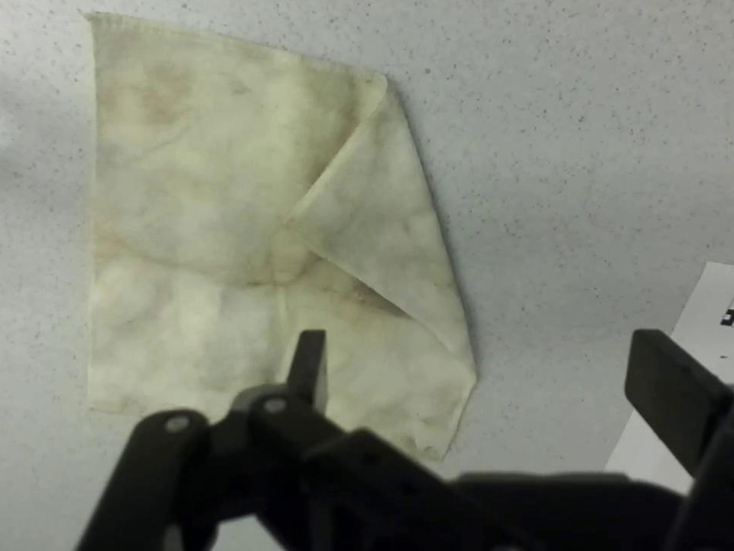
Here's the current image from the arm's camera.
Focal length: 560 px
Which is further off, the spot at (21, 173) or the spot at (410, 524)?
The spot at (21, 173).
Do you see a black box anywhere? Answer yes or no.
No.
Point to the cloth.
(202, 191)
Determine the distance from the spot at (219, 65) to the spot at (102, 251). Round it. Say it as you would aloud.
Fifteen centimetres.
